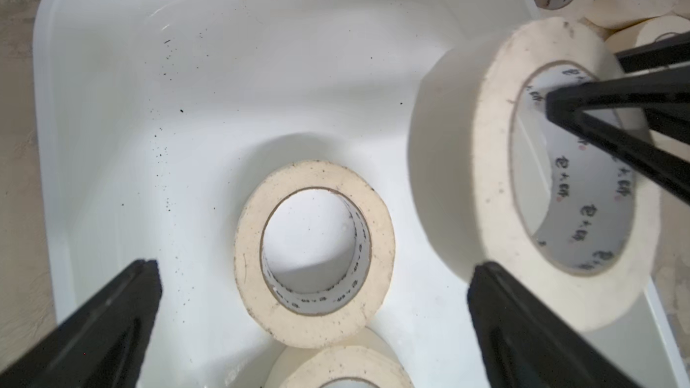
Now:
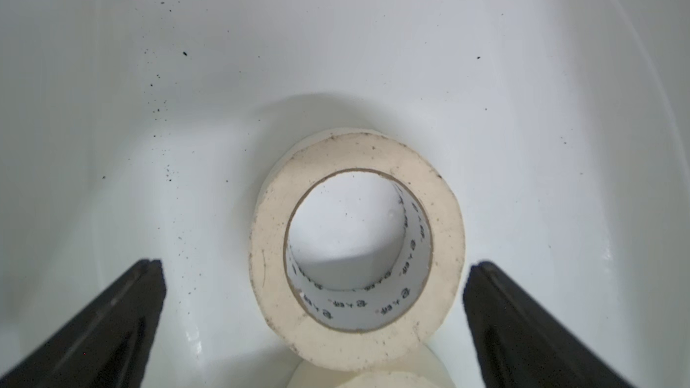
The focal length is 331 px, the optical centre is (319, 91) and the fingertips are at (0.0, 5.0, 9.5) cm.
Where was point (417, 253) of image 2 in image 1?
[363, 252]
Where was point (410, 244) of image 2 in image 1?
[359, 248]
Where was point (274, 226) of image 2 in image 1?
[252, 234]
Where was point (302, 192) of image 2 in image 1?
[273, 207]
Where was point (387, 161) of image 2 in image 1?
[333, 180]
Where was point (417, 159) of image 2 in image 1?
[356, 177]
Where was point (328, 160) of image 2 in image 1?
[290, 182]
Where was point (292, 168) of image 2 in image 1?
[264, 189]
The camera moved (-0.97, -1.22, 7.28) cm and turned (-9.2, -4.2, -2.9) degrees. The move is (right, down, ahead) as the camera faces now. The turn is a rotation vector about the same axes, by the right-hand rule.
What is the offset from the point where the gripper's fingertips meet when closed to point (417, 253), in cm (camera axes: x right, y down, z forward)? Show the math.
In image 1: (363, 252)
Lens distortion: small
Corrected for the turn = (363, 252) rotated by (9.2, 4.2, 2.9) degrees = (378, 194)
Parallax in y = 194 - 253 = -59 px
Pixels from centre = 194 - 91 = 103 px
Depth = (focal length * move down - pixels from centre * move ahead) / parallax = (331 * (-1.22) - 103 * 7.28) / (-59) = (-403.82 - 749.84) / (-59) = -1153.66 / (-59) = 19.6 cm
Right of the camera ~ 5.8 cm
Down from the camera ~ 9.0 cm
From the fingertips = (right, down, depth) - fingertips = (5.8, 9.0, 19.6) - (0.0, 5.0, 9.5) = (5.8, 4.0, 10.1) cm
If I closed now, would that point be between the fingertips? no
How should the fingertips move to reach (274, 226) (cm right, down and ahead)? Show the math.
In image 1: (252, 234)
Lens distortion: small
Corrected for the turn = (252, 234) rotated by (9.2, 4.2, 2.9) degrees = (274, 171)
Parallax in y = 171 - 226 = -55 px
Pixels from centre = 171 - 91 = 80 px
Depth = (focal length * move down - pixels from centre * move ahead) / parallax = (331 * (-1.22) - 80 * 7.28) / (-55) = (-403.82 - 582.4) / (-55) = -986.22 / (-55) = 17.9 cm
Right of the camera ~ -2.5 cm
Down from the camera ~ 6.9 cm
From the fingertips = (right, down, depth) - fingertips = (-2.5, 6.9, 17.9) - (0.0, 5.0, 9.5) = (-2.5, 1.9, 8.4) cm
If I closed now, would that point be between the fingertips? no
